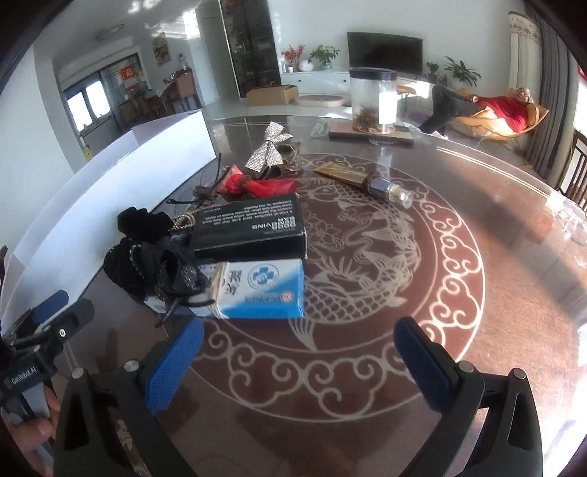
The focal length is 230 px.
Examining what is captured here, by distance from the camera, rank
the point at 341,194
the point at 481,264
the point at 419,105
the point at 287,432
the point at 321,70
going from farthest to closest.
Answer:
the point at 321,70 > the point at 419,105 > the point at 341,194 > the point at 481,264 > the point at 287,432

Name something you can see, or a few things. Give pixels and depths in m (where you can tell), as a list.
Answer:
- gold pouch (347, 174): 0.265 m
- cardboard floor (121, 180): 0.223 m
- glittery silver bow (265, 148): 0.267 m
- round brown table (458, 264): 0.176 m
- TV (385, 51)
- blue-and-white box (264, 289): 0.159 m

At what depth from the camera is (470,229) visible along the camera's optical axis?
7.88 inches

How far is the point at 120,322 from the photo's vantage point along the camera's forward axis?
0.585 feet

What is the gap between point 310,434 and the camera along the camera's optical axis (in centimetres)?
11.1

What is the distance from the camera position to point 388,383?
12.6 centimetres

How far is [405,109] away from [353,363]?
269.7 centimetres

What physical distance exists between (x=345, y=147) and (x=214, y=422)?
1.294 ft

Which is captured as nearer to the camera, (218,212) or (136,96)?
(218,212)

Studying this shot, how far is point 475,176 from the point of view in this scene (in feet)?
0.868

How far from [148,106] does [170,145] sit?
15.130 feet

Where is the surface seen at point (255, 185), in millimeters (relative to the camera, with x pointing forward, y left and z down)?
(242, 46, -75)

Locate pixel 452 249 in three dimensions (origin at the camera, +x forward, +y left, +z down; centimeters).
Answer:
(18.8, -15.5, -0.3)

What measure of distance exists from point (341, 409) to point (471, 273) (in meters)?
0.167

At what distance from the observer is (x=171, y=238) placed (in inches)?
7.25

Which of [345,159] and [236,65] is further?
[236,65]

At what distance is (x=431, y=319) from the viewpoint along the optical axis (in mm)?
150

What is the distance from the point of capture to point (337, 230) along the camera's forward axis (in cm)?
22.1
